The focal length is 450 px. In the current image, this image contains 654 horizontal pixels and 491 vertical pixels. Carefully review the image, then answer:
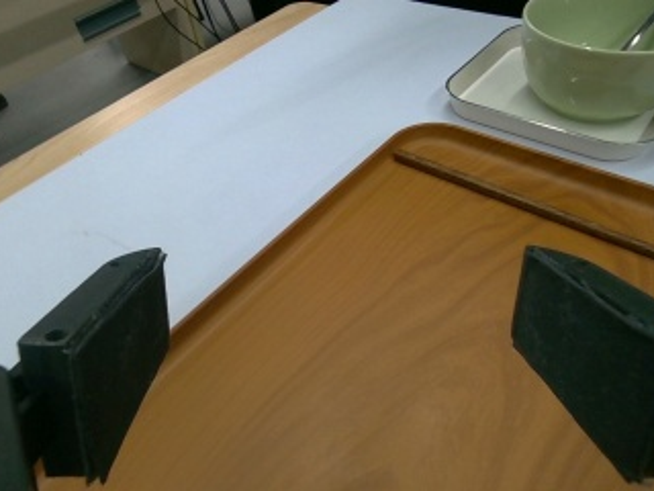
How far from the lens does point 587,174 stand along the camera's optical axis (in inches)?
11.16

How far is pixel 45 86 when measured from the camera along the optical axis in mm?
1814

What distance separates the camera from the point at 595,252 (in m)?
0.253

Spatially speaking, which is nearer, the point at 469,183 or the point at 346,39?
the point at 469,183

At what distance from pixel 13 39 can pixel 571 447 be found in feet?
4.814

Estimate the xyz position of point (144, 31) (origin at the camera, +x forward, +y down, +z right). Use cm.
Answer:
(166.5, -83.2, -71.3)

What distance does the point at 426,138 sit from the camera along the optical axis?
1.089 ft

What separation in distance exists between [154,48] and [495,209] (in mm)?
1781

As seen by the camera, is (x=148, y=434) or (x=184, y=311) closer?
(x=148, y=434)

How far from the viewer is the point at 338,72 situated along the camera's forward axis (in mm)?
422

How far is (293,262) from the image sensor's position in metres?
0.267

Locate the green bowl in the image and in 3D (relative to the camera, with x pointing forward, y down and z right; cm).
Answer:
[622,62], at (27.5, -10.9, 17.4)

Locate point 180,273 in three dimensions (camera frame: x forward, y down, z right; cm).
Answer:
(27.2, 1.7, -9.2)

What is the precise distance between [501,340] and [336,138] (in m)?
0.201

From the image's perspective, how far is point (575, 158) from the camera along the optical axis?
0.311 m

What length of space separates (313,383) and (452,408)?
64 millimetres

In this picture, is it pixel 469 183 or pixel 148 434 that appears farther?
pixel 469 183

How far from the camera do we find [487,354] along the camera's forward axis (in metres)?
0.217
